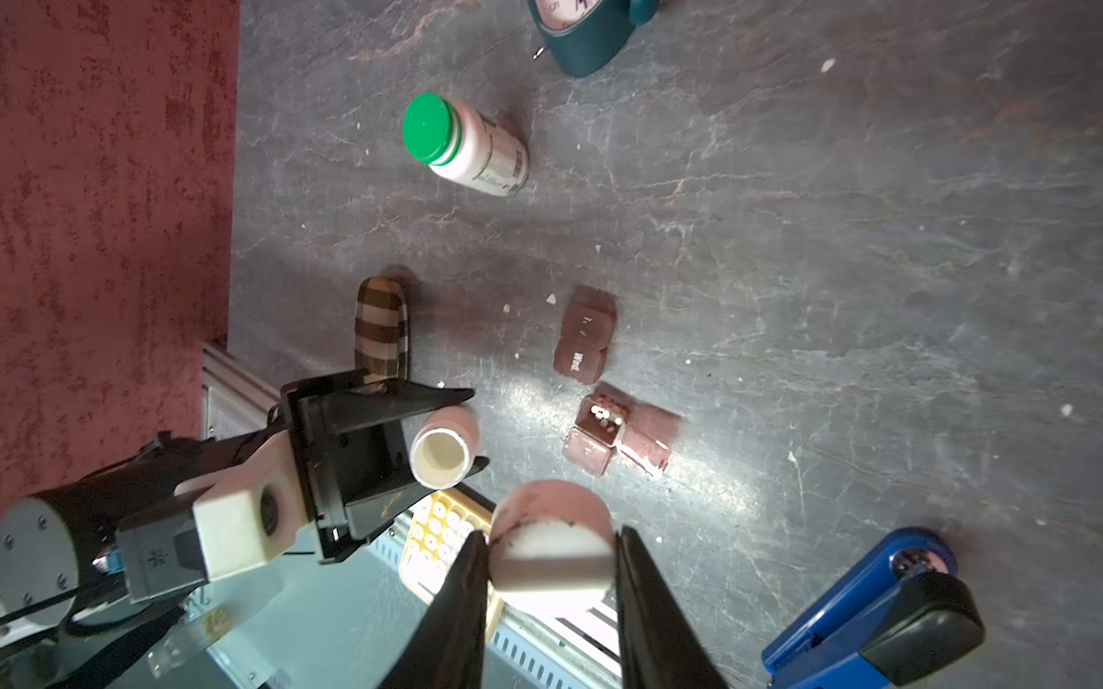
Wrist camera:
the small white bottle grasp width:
4.9 centimetres.
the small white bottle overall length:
10.6 centimetres.
